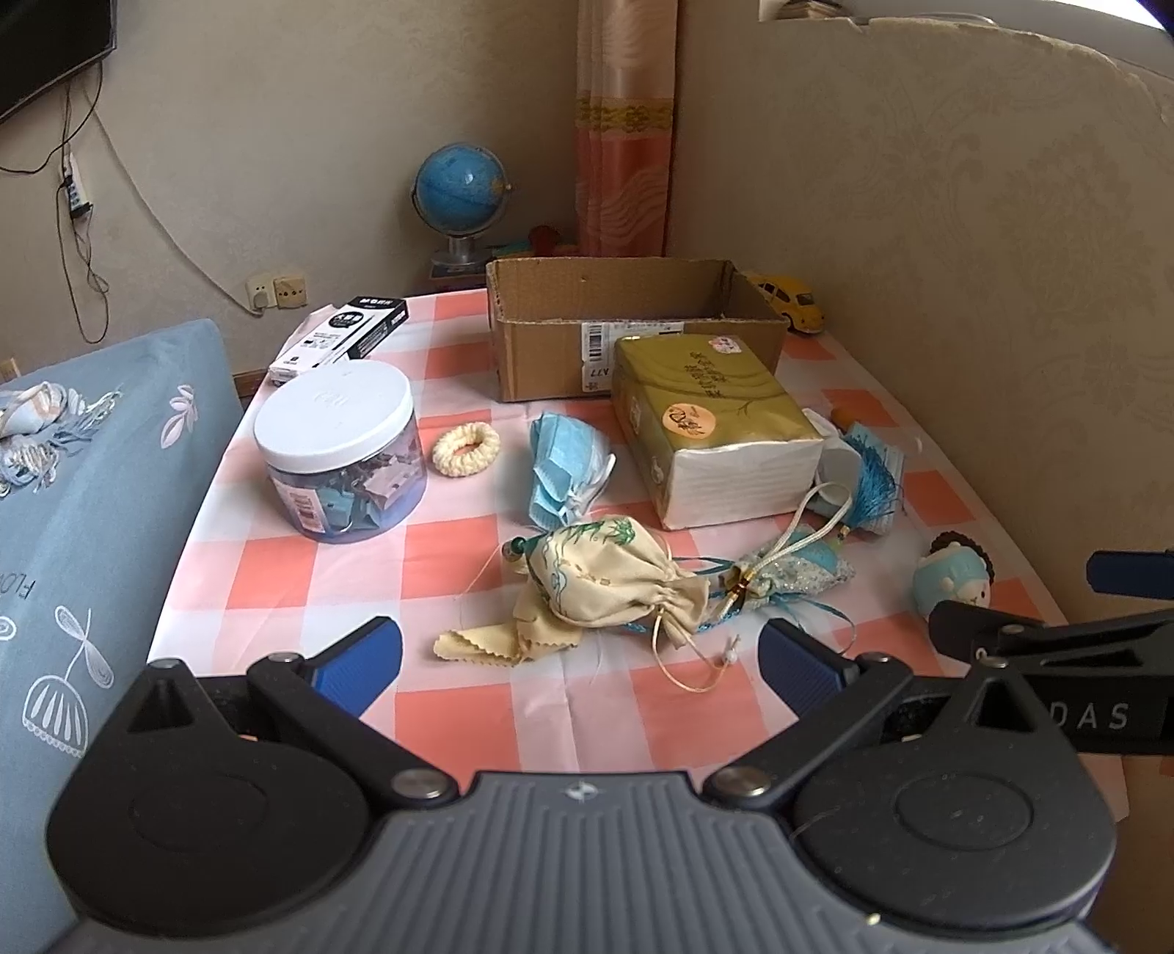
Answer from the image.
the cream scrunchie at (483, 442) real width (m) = 0.05
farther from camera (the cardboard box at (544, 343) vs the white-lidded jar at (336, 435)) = cardboard box
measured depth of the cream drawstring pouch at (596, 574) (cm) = 24
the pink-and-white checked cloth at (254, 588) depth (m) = 0.28
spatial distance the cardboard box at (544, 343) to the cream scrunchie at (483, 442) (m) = 0.08
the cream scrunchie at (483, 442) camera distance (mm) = 362
